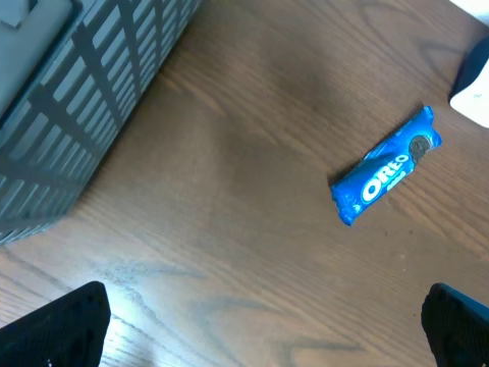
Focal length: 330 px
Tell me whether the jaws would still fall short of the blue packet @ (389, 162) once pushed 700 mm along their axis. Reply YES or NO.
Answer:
NO.
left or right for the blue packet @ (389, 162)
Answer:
Confirmed: right.
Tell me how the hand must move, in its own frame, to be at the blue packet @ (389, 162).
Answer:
Move the gripper 157 mm right, 86 mm down and 313 mm forward.
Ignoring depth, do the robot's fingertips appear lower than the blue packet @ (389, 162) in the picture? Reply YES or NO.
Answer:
YES.
